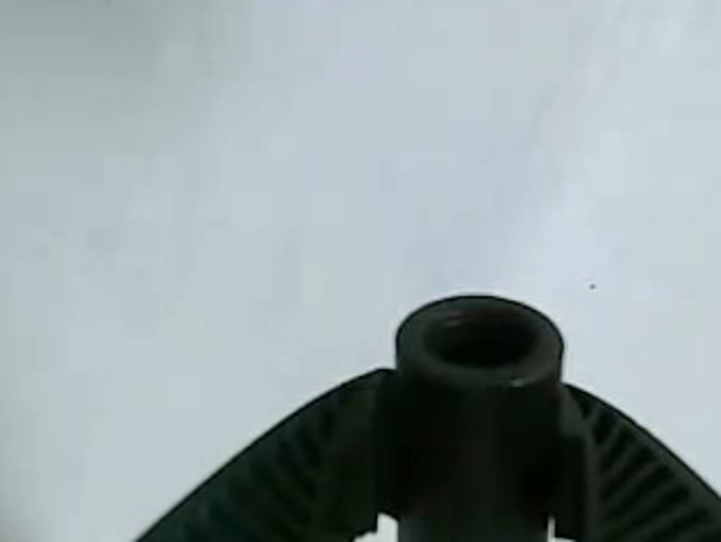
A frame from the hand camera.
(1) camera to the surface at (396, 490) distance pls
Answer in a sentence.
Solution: Seen from the camera, the surface at (396, 490) lies at a depth of 5.2 in.
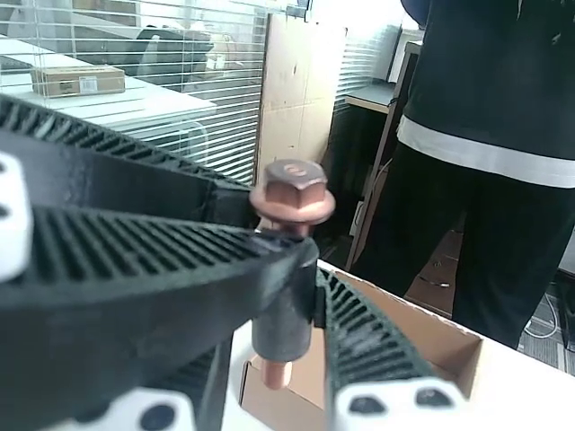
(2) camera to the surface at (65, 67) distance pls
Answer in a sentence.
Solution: Seen from the camera, the surface at (65, 67) lies at a depth of 27.3 in.
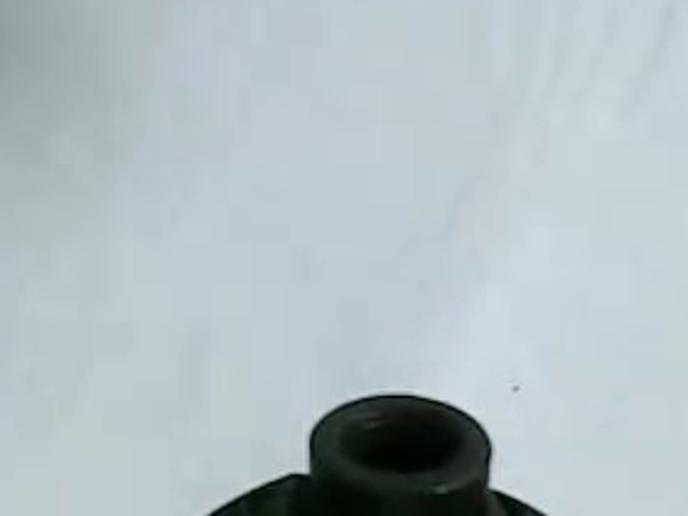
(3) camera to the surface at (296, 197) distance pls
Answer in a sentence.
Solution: Seen from the camera, the surface at (296, 197) lies at a depth of 8.7 in.
